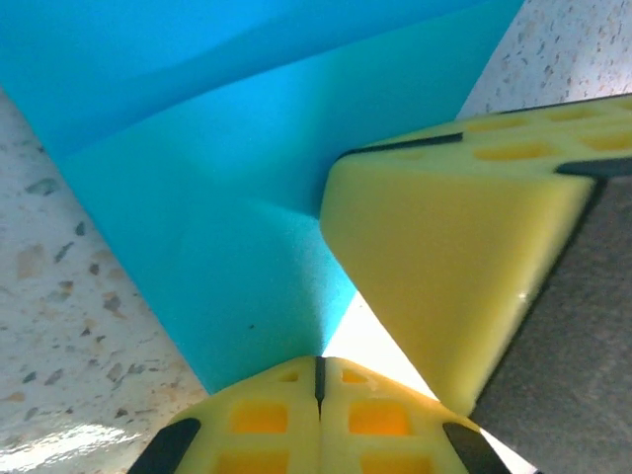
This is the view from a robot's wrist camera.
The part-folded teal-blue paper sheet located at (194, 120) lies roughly 7cm from the fingertips.
